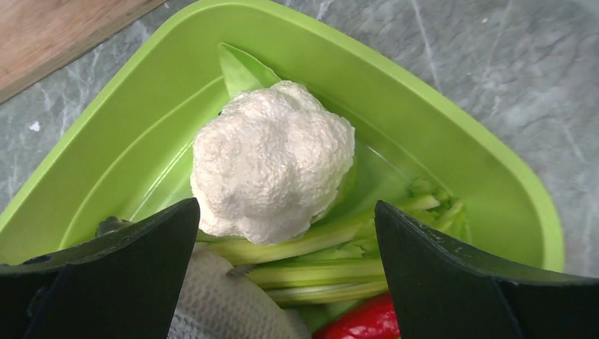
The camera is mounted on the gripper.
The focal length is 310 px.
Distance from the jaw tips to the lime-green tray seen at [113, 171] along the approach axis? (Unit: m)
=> about 0.070 m
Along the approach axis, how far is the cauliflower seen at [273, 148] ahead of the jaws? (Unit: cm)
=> about 3.6 cm
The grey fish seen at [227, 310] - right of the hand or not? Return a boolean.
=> false
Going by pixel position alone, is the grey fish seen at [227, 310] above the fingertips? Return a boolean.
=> false
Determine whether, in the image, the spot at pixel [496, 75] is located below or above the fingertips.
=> above
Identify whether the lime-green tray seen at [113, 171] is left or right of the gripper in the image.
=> left
